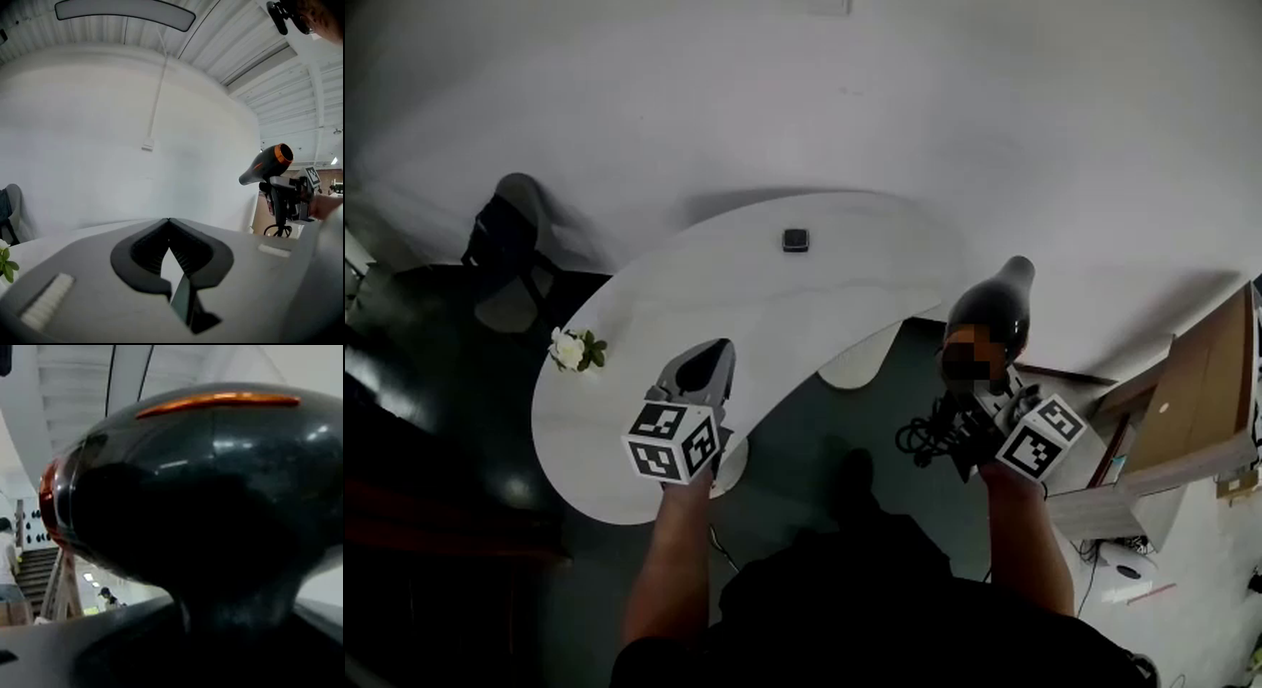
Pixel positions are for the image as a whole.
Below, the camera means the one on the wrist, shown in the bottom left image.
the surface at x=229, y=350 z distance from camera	105.2cm.
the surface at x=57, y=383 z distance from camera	135.4cm.
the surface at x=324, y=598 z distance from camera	72.9cm.
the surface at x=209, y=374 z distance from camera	130.6cm.
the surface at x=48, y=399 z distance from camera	144.8cm.
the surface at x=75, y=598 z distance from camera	289.5cm.
